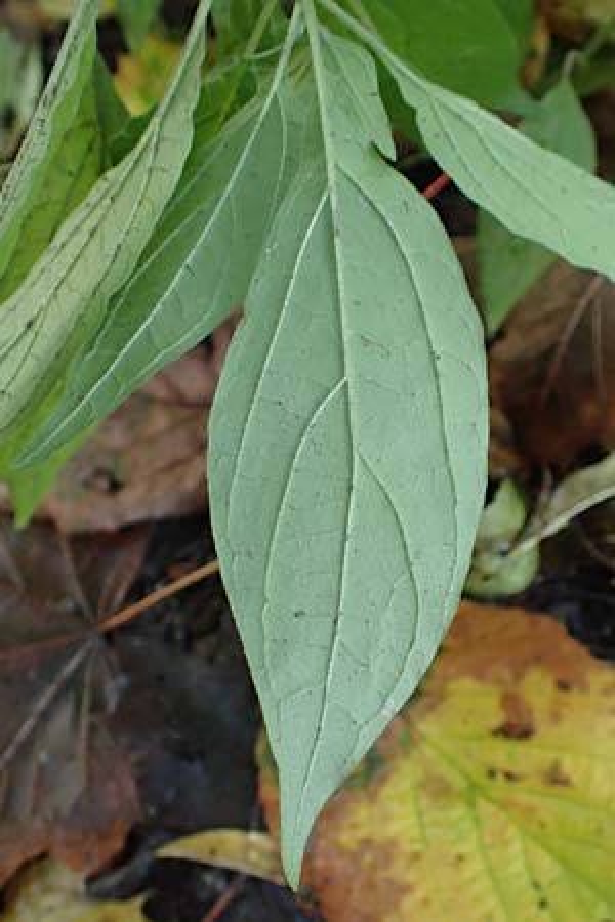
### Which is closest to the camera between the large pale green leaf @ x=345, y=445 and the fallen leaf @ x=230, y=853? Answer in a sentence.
The nearer one is the large pale green leaf.

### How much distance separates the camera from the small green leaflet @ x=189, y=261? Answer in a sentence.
Its depth is about 38.6 cm.

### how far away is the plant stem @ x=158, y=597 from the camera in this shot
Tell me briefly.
Somewhere near 53.0 cm.

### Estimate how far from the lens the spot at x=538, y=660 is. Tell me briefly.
Maybe 49.7 cm.

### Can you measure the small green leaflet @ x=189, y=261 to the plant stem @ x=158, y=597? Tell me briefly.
15.8 cm or so.

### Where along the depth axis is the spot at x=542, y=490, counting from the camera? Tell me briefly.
Maybe 50.9 cm.

